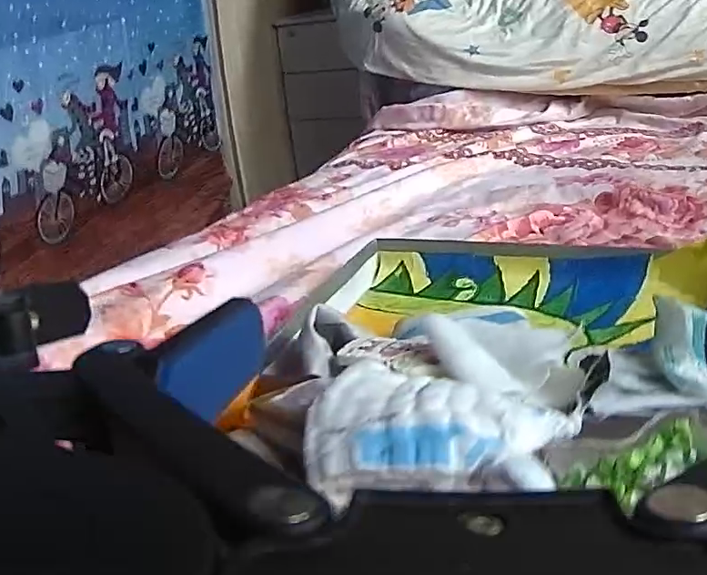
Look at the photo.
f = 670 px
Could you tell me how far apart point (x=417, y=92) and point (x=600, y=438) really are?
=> 40 in
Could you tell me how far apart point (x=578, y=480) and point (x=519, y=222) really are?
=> 19 in
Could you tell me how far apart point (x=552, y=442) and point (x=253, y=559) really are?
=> 12 in
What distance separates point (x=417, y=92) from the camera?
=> 49 in
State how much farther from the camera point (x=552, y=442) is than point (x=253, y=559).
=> 11 in
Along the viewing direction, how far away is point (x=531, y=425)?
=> 12 in
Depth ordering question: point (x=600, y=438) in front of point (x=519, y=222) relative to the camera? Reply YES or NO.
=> YES
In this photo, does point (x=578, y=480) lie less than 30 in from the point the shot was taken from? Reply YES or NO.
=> YES
